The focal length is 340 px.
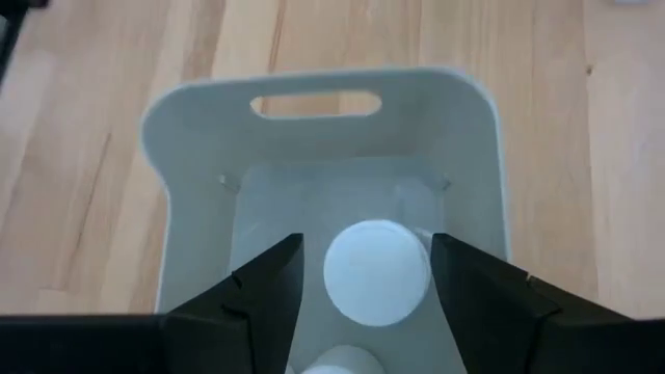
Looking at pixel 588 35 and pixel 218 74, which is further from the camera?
pixel 218 74

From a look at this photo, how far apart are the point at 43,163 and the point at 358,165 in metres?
0.231

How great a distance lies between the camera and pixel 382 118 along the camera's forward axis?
156 mm

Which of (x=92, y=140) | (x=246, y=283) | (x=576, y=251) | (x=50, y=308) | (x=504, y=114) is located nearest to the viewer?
(x=246, y=283)

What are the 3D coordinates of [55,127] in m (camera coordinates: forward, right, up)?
(0.248, -0.208, 0.046)

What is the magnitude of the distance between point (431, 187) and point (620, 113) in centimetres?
10.8

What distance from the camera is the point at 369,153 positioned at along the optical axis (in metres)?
0.192

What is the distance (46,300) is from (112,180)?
8.7 centimetres

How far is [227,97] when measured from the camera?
14.2cm

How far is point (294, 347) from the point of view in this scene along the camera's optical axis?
0.589ft

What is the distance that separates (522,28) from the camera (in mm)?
200

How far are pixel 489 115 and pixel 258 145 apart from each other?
0.119 m

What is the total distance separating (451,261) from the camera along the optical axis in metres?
0.089

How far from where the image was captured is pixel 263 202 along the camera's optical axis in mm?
202

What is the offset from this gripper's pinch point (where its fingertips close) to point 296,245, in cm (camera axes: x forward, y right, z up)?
(-1.5, -2.1, 0.3)

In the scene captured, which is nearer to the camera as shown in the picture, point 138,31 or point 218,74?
point 218,74

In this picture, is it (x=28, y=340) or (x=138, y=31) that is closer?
(x=28, y=340)

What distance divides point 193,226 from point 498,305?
0.147 metres

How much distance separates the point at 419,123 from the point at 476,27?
3.78 inches

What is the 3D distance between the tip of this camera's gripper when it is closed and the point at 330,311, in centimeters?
8.6

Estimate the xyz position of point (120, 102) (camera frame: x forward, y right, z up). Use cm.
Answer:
(24.2, -15.6, 6.3)

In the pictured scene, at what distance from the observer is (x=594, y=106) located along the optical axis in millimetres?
182

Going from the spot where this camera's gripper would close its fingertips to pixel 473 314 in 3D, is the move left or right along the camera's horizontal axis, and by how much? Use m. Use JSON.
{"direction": "right", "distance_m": 0.022}

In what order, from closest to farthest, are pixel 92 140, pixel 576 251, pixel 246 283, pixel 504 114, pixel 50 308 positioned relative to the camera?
1. pixel 246 283
2. pixel 576 251
3. pixel 504 114
4. pixel 50 308
5. pixel 92 140

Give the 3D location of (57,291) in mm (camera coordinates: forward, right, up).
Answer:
(215, -179, -66)

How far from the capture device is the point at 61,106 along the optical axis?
0.252m

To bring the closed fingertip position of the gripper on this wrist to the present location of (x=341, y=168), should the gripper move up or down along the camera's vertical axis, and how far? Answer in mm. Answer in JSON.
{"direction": "up", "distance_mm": 30}
